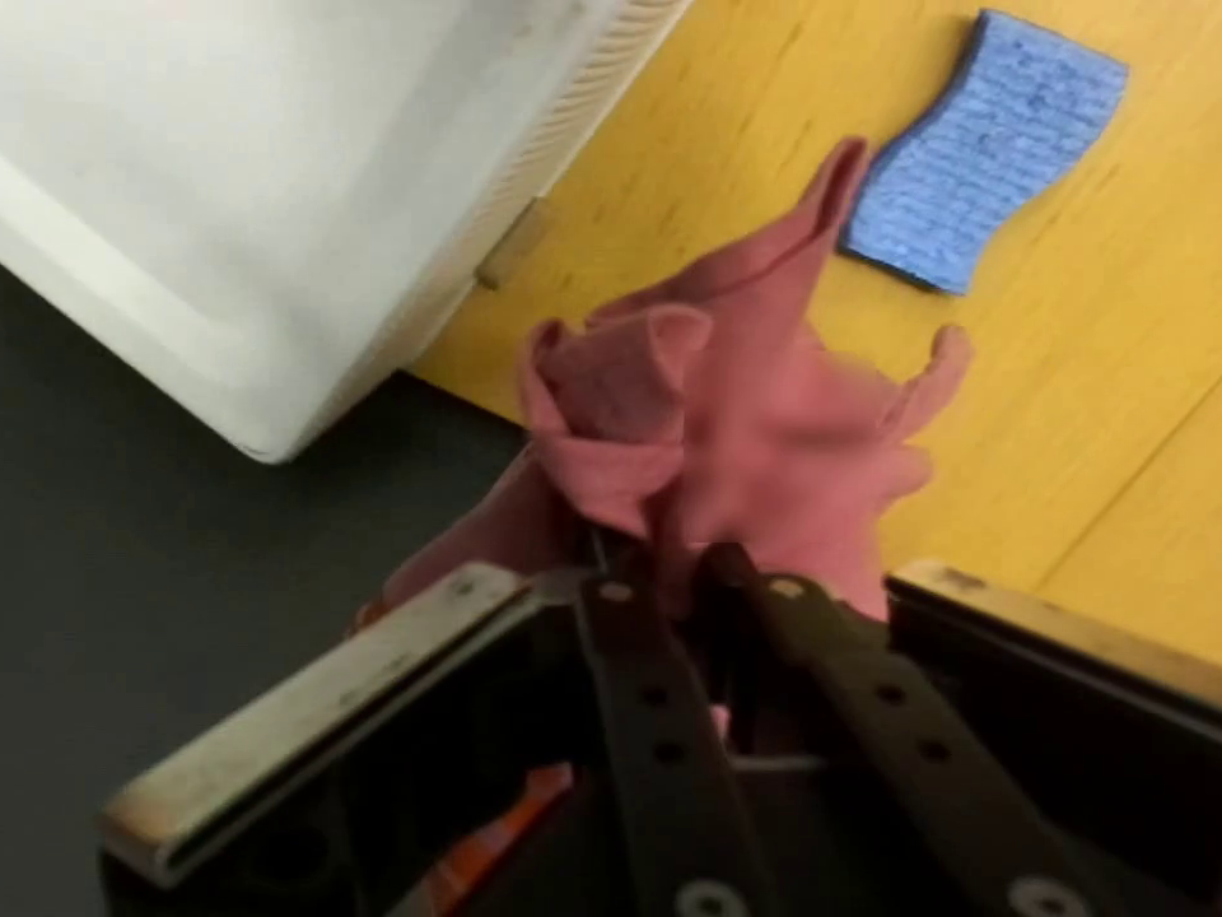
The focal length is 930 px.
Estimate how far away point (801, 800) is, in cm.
9.6
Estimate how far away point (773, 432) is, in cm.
16.0
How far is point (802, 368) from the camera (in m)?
0.162
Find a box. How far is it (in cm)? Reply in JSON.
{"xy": [187, 167], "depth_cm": 37.1}
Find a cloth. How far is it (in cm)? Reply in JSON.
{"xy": [786, 434], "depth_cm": 16.1}
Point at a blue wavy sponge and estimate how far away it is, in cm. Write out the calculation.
Pixel: (989, 153)
Edge pixels: (921, 113), (1036, 195)
Apparent size = sqrt((1036 - 921)^2 + (195 - 113)^2) = 141 px
Physical size: about 6.4 cm
Depth = focal length * physical size / apparent size = 930 * 6.4 / 141 = 42.2 cm
